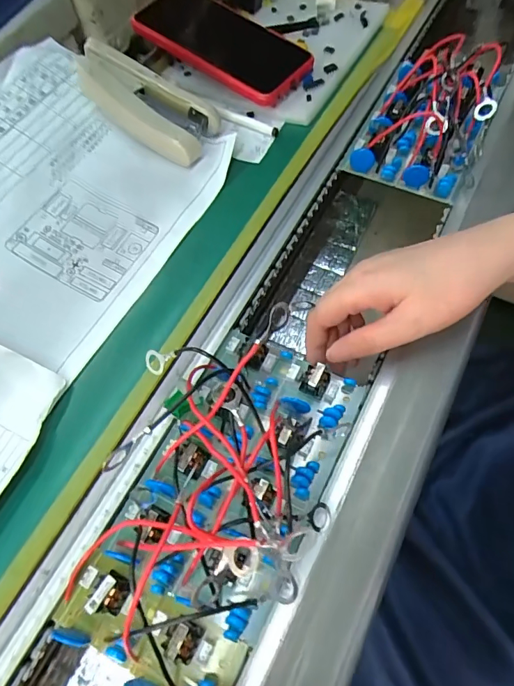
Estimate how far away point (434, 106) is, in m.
0.317
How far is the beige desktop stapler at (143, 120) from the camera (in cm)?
35.8
